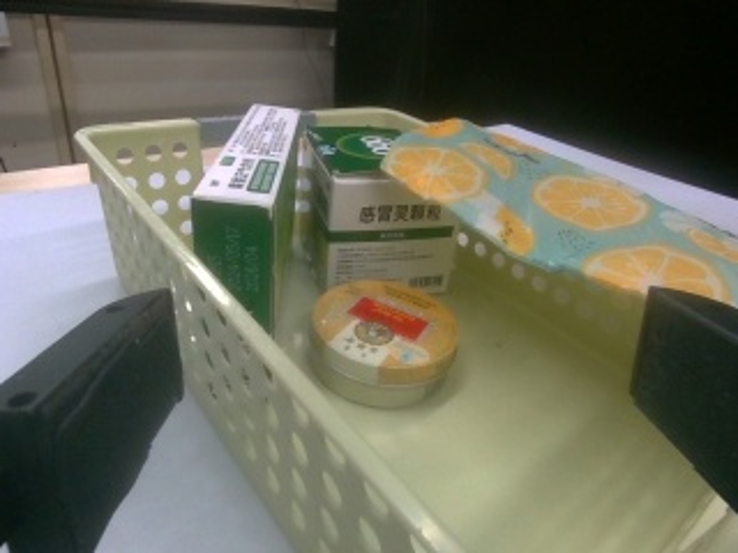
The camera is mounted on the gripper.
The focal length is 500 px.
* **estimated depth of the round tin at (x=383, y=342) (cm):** 22.4
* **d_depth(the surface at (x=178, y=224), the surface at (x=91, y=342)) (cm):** 22.6
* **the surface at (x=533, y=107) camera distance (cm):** 112.3
